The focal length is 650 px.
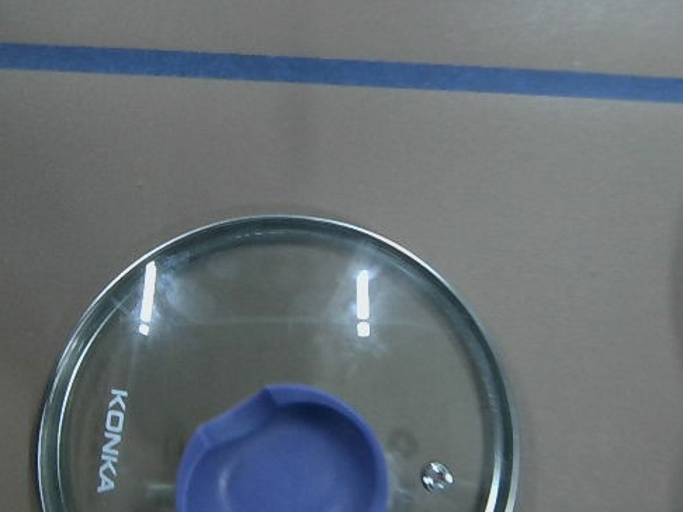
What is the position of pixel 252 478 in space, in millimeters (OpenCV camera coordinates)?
(-27, 66, 192)

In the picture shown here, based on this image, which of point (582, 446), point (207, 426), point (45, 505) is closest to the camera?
point (207, 426)

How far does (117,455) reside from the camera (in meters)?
0.24

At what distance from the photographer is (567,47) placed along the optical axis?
260 mm

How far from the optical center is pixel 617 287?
0.26 m

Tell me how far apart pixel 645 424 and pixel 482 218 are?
10.1cm

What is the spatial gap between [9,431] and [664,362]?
0.815ft

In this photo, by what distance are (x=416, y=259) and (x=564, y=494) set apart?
10.6 cm

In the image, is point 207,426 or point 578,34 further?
point 578,34

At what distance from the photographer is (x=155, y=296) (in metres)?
0.24

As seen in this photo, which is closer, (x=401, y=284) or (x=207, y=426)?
(x=207, y=426)

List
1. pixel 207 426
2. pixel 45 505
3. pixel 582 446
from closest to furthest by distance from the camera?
pixel 207 426
pixel 45 505
pixel 582 446

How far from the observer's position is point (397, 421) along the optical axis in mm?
246

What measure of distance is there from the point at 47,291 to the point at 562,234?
196mm

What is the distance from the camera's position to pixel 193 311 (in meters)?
0.24

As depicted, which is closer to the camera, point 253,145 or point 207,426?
point 207,426

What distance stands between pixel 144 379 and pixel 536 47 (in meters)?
0.20

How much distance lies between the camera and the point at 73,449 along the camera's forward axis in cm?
23.5

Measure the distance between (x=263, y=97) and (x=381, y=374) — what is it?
0.11 m

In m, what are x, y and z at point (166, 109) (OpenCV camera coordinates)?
(-0.066, -0.055, 0.245)

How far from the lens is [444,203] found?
253 millimetres

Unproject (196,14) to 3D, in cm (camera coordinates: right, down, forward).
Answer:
(-5.5, -9.1, 24.8)

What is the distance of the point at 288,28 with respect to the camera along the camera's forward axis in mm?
251
